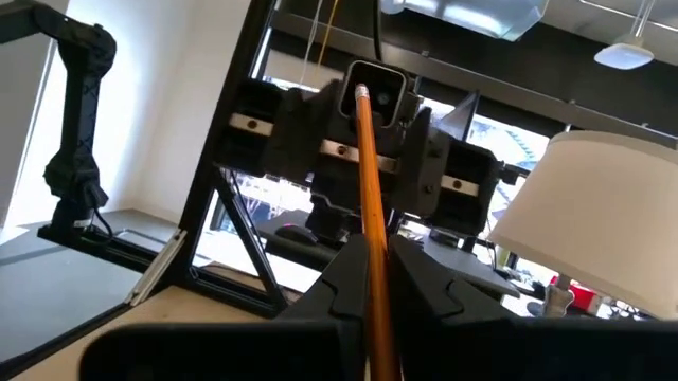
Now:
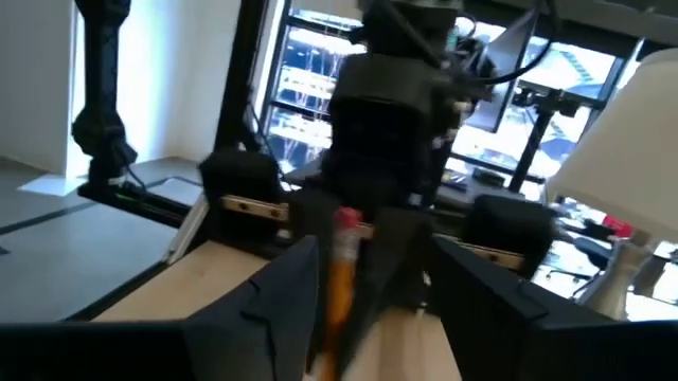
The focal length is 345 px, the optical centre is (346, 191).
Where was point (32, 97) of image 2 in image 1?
out of view
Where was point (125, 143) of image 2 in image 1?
[98, 186]
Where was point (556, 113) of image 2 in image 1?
[500, 182]
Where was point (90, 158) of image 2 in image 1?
[58, 199]
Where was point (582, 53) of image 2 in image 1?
[524, 133]
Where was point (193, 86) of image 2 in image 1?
[160, 141]
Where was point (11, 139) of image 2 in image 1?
out of view
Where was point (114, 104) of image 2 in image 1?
[91, 149]
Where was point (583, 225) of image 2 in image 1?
[532, 288]
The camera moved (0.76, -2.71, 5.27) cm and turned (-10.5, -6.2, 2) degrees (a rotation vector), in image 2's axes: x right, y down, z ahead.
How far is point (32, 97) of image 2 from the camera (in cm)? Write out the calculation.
In image 1: out of view, so can't triangulate
Depth by eye ≈ 231.9 cm
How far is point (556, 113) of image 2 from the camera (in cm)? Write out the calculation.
In image 1: (500, 182)
Lens distortion: small
Without the rotation = (500, 182) rotated by (10.5, 6.2, -2) degrees = (550, 109)
Shift in x = 550 - 556 = -6 px, too small to triangulate
Depth by eye ≈ 108.3 cm
